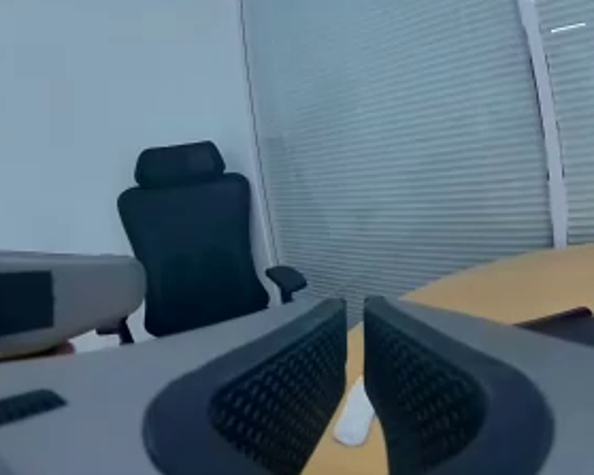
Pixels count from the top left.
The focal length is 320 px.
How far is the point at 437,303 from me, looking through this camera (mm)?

560

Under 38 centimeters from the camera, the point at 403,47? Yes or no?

no

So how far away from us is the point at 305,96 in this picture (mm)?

1056

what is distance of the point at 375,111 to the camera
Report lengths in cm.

88.7

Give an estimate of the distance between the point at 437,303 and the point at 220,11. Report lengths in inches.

56.8

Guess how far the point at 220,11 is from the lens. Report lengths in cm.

122.2

